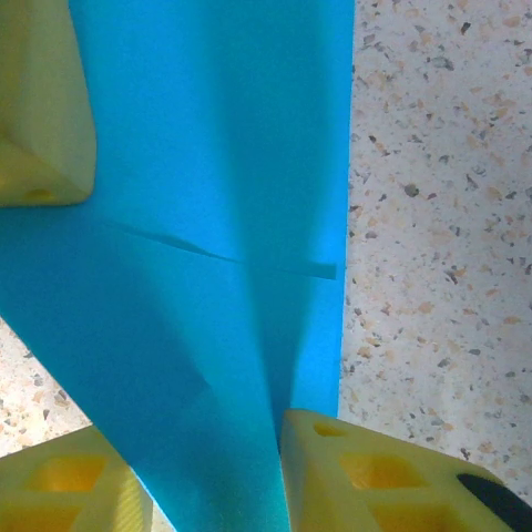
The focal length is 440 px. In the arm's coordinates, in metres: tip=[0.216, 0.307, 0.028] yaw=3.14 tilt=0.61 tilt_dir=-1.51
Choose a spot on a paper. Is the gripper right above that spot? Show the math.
Paper: at (177, 298)
Where the gripper would land: (218, 431)
Error right in the picture ≈ -0.008 m
Error up in the picture ≈ 0.028 m
Picture right, in the arm's axes = (cos(yaw), sin(yaw)) = (cos(3.14), sin(3.14)) = (-1.000, 0.002)
Picture up, in the arm's axes = (-sin(yaw), cos(yaw)) = (-0.002, -1.000)
Move = error right · picture right + error up · picture up = -0.008 · (-1.000, 0.002) + 0.028 · (-0.002, -1.000) = (0.008, -0.028) m
New position = tip + move = (0.216, 0.307) + (0.008, -0.028) = (0.224, 0.279) m
Distance to move = √(0.008² + (-0.028)²) = 0.029 m
Lined up (within 0.02 m)? 0.029 ≥ 0.02, so no
